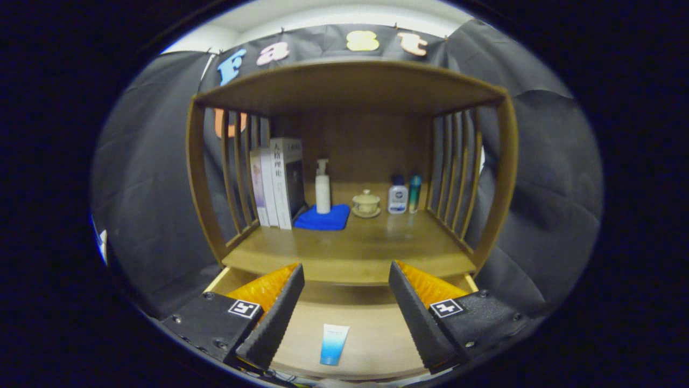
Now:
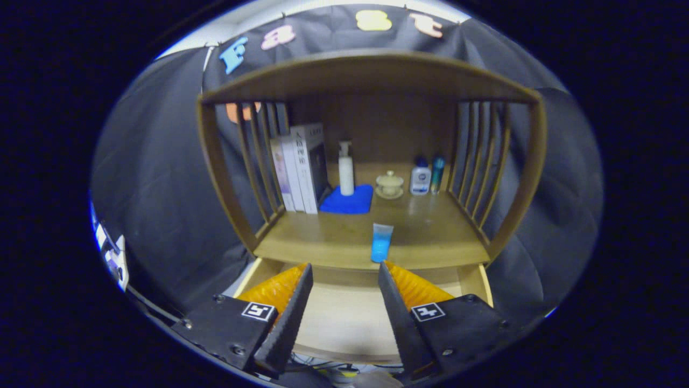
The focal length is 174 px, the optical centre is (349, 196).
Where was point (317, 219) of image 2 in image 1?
[291, 234]
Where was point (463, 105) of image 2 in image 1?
[437, 120]
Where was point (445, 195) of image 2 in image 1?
[424, 214]
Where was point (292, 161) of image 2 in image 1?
[268, 174]
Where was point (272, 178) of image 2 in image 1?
[248, 191]
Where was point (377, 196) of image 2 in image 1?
[354, 215]
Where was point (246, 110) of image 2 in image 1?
[232, 127]
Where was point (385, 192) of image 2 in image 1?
[362, 210]
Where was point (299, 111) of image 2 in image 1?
[281, 128]
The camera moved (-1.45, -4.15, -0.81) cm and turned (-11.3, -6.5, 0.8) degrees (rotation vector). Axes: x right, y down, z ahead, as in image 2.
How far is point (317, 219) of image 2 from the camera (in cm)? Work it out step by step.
Same point in image 1: (291, 234)
Lens distortion: too large to triangulate
Depth by eye ≈ 45.5 cm
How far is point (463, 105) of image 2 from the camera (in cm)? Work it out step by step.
Same point in image 1: (437, 120)
Lens distortion: too large to triangulate
Depth by eye ≈ 35.0 cm
